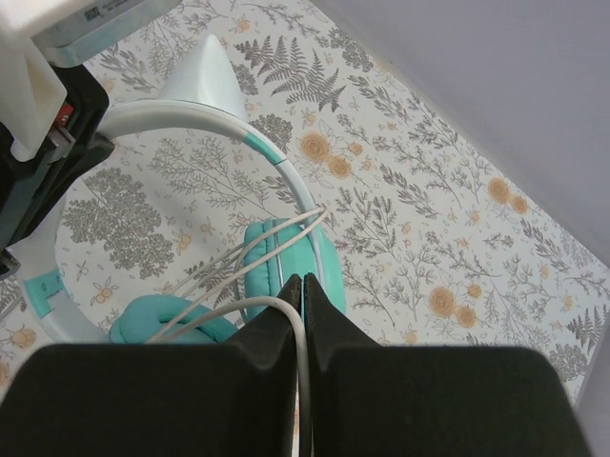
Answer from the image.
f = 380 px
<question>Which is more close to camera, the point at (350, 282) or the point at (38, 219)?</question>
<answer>Should be the point at (38, 219).</answer>
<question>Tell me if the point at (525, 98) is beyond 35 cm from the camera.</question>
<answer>yes</answer>
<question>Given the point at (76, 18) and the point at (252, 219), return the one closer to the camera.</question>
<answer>The point at (76, 18) is closest.</answer>
